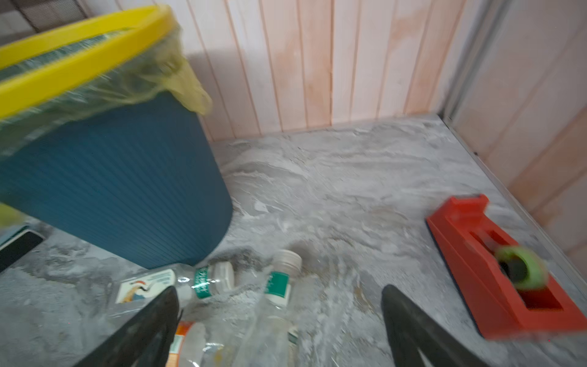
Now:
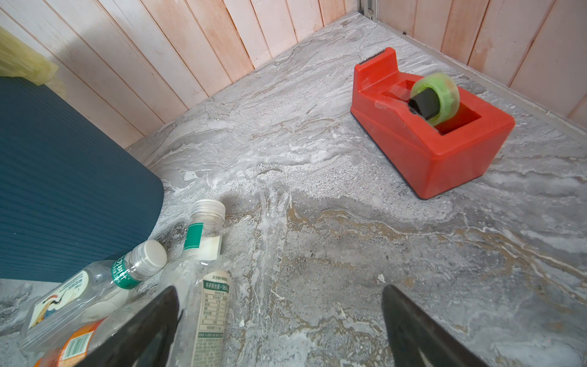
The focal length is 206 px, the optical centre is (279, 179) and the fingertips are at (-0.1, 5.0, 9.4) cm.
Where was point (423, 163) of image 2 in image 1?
[502, 319]
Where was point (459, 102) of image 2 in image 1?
[545, 285]
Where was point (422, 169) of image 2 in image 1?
[497, 320]
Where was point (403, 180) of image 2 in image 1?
[466, 310]
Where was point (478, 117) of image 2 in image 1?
[560, 309]
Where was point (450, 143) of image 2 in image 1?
[534, 321]
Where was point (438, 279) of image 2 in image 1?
out of view
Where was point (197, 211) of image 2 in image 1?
[282, 260]
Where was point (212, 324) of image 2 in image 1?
out of view
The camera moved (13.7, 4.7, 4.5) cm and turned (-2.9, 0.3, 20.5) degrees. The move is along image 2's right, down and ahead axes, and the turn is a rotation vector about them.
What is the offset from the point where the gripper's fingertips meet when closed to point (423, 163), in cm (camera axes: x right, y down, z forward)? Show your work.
Same point in image 1: (502, 319)
Lens distortion: small
Without the rotation = (502, 319) rotated by (2.9, -0.3, -20.5) degrees = (527, 221)
Shift in x = 527 - 423 = 104 px
Pixels from centre = 527 - 279 = 248 px
Depth = (focal length * move right - pixels from centre * move ahead) / shift = (206 * 13.7 - 248 * 4.5) / 104 = (2822.2 - 1116) / 104 = 1706.2 / 104 = 16.4 cm
Right of the camera = (x - centre x) * depth / focal length = (423 - 279) * 16.4 / 206 = 11.5 cm
Down from the camera = (y - centre y) * depth / focal length = (163 - 179) * 16.4 / 206 = -1.3 cm
Offset = (right, down, depth) - fingertips = (11.5, -1.3, 16.4) - (-0.1, 5.0, 9.4) = (11.6, -6.3, 7.0) cm
Would the fingertips close on that exact spot? no
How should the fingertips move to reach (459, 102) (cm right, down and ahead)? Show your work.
Same point in image 1: (545, 285)
Lens distortion: small
Without the rotation = (545, 285) rotated by (2.9, -0.3, -20.5) degrees = (557, 175)
Shift in x = 557 - 459 = 98 px
Pixels from centre = 557 - 279 = 278 px
Depth = (focal length * move right - pixels from centre * move ahead) / shift = (206 * 13.7 - 278 * 4.5) / 98 = (2822.2 - 1251) / 98 = 1571.2 / 98 = 16.0 cm
Right of the camera ≈ 14.1 cm
Down from the camera ≈ -5.6 cm
Offset = (right, down, depth) - fingertips = (14.1, -5.6, 16.0) - (-0.1, 5.0, 9.4) = (14.2, -10.6, 6.6) cm
Would the fingertips close on that exact spot? no
